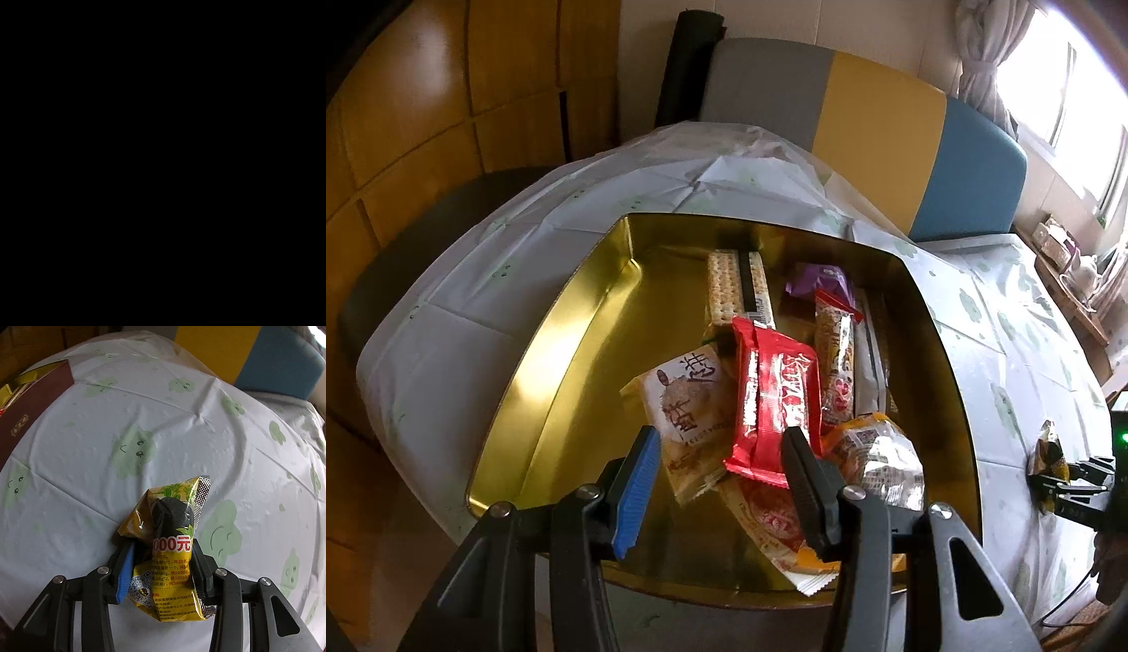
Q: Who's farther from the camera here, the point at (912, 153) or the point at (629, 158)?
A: point at (912, 153)
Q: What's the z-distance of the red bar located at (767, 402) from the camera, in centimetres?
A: 16.5
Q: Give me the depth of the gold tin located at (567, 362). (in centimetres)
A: 20.8
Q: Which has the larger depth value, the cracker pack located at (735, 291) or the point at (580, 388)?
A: cracker pack located at (735, 291)
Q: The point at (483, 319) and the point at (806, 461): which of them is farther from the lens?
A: point at (483, 319)
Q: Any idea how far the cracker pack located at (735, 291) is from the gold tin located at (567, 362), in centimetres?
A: 13.8
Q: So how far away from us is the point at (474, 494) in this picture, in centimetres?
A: 10.3
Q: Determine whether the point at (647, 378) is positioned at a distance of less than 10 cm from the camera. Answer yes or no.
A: No
